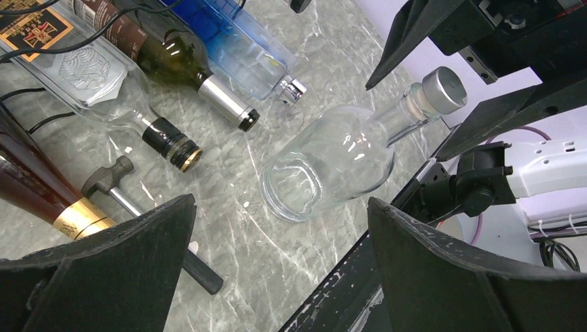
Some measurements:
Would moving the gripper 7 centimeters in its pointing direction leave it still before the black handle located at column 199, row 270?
Nope.
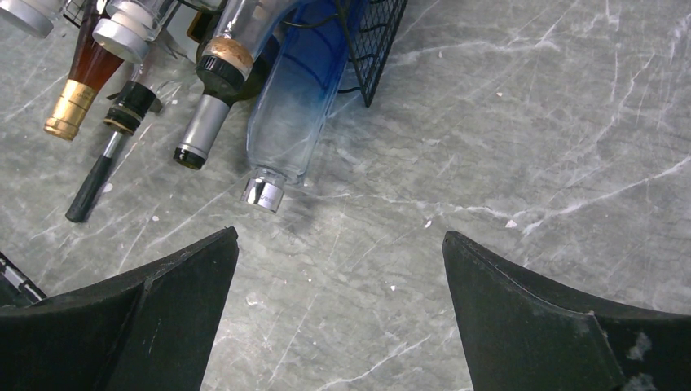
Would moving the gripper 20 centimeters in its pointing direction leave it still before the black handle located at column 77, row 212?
Nope.
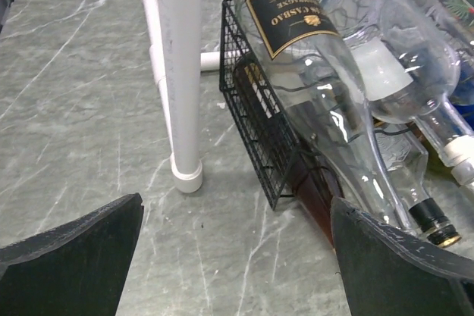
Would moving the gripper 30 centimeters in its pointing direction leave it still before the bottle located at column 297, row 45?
Nope.
